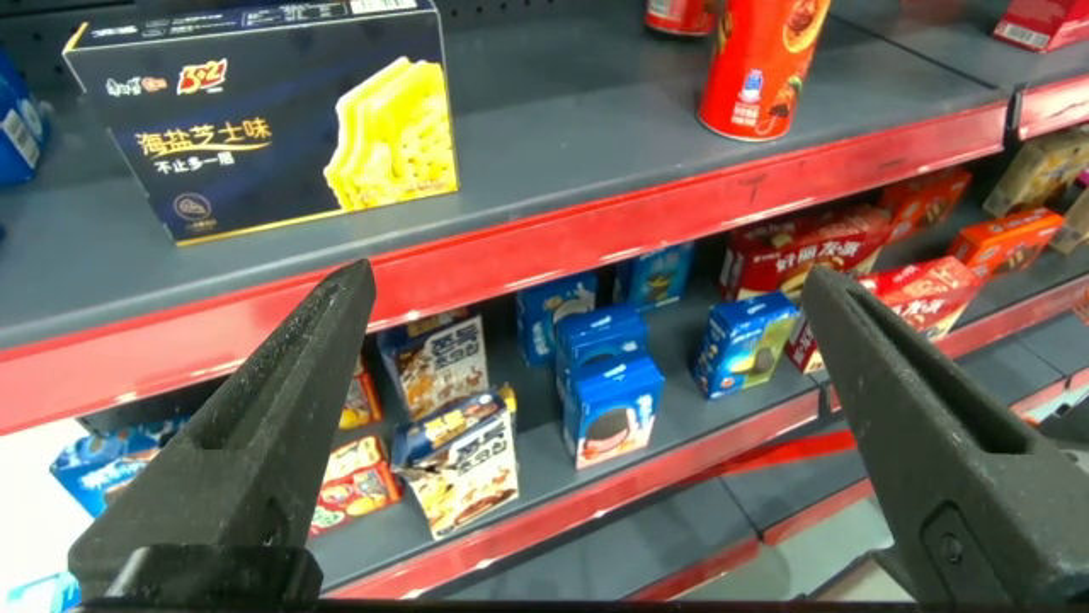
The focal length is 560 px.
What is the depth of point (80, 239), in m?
0.296
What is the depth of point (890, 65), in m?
0.481
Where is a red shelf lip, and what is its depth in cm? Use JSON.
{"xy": [1052, 103], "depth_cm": 46.9}
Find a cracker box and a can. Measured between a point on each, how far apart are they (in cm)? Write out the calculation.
Cracker box: at (269, 104), depth ~ 26.3 cm
Can: at (769, 28), depth ~ 33.2 cm
Gap across the image ~ 27.5 cm
Depth gap = 33.2 - 26.3 = 6.9 cm
Distance = sqrt(gap across the image**2 + depth gap**2) = sqrt(27.5**2 + 6.9**2) = 28.4 cm
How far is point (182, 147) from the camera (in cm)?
26.2
